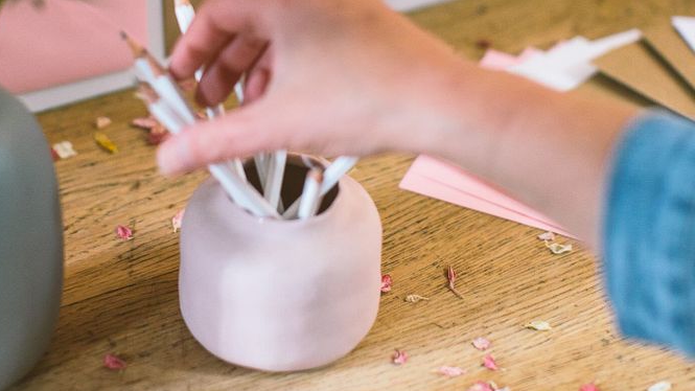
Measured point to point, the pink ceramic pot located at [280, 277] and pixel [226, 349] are 0.057 m apart.
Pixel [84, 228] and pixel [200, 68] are 0.139 m apart.
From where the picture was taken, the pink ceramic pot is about 0.751 m away.
